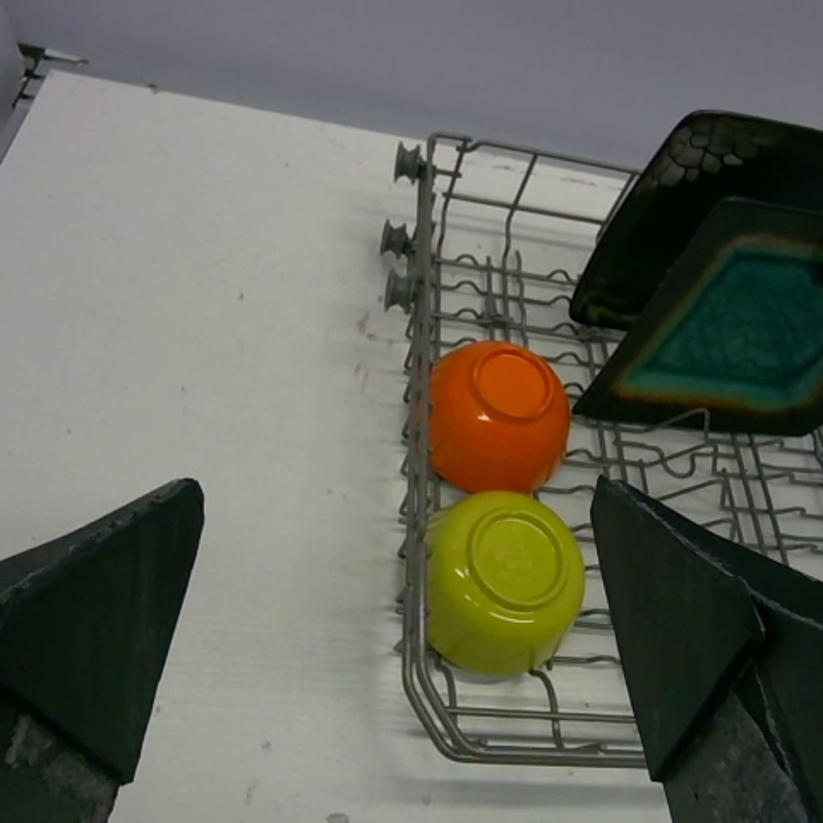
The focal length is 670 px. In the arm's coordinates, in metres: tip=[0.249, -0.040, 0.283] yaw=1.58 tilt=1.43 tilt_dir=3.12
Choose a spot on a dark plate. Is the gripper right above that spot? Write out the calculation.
Dark plate: pixel (719, 155)
Going straight down, the gripper lands at: (314, 724)
Offset right in the image ≈ 0.214 m
Offset up in the image ≈ 0.306 m
Image right, in the arm's axes = (cos(yaw), sin(yaw)) = (cos(1.58), sin(1.58)) = (-0.009, 1.000)
Image up, in the arm's axes = (-sin(yaw), cos(yaw)) = (-1.000, -0.009)
Move = offset right × image right + offset up × image up = 0.214 × (-0.009, 1.000) + 0.306 × (-1.000, -0.009) = (-0.308, 0.211) m
New position = tip + move = (0.249, -0.040) + (-0.308, 0.211) = (-0.059, 0.171) m
Length of the move = √((-0.308)² + 0.211²) = 0.373 m
Lined up (within 0.02 m)? 0.373 ≥ 0.02, so no
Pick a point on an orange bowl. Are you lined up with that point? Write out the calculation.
Orange bowl: pixel (498, 424)
Going straight down, the gripper lands at: (314, 724)
Offset right in the image ≈ 0.098 m
Offset up in the image ≈ 0.169 m
Image right, in the arm's axes = (cos(yaw), sin(yaw)) = (cos(1.58), sin(1.58)) = (-0.009, 1.000)
Image up, in the arm's axes = (-sin(yaw), cos(yaw)) = (-1.000, -0.009)
Move = offset right × image right + offset up × image up = 0.098 × (-0.009, 1.000) + 0.169 × (-1.000, -0.009) = (-0.170, 0.096) m
New position = tip + move = (0.249, -0.040) + (-0.170, 0.096) = (0.079, 0.056) m
Length of the move = √((-0.170)² + 0.096²) = 0.195 m
Lined up (within 0.02 m)? 0.195 ≥ 0.02, so no
